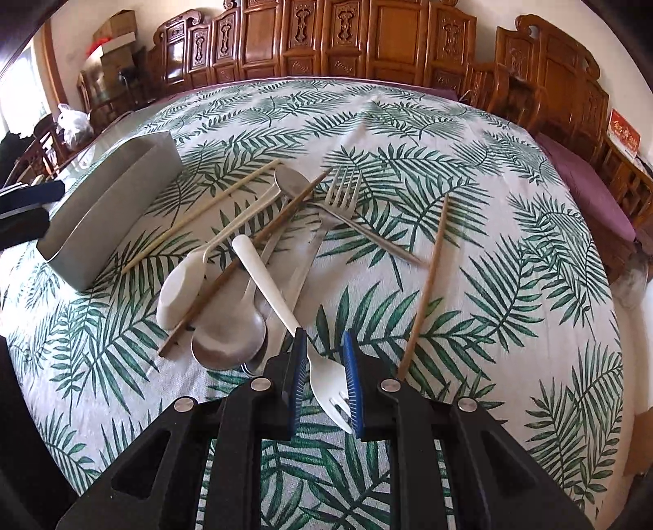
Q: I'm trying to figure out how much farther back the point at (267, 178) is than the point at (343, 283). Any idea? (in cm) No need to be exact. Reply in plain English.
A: The depth of the point at (267, 178) exceeds that of the point at (343, 283) by 7 centimetres.
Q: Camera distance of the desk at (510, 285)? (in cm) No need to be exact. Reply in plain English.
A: From the lens, the desk at (510, 285) is about 16 centimetres away.
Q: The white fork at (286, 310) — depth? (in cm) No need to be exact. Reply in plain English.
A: The white fork at (286, 310) has a depth from the camera of 15 centimetres.
